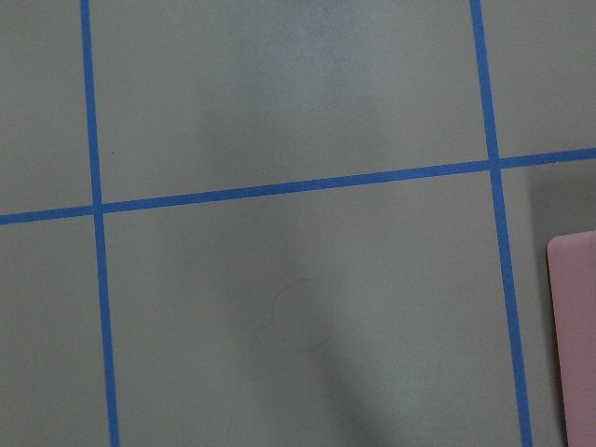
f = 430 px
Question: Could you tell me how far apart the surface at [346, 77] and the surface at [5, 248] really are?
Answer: 402 millimeters.

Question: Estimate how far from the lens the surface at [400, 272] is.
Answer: 419 millimeters.

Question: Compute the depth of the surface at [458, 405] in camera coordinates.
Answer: 410 millimeters.

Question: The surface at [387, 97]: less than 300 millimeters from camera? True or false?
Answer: False.

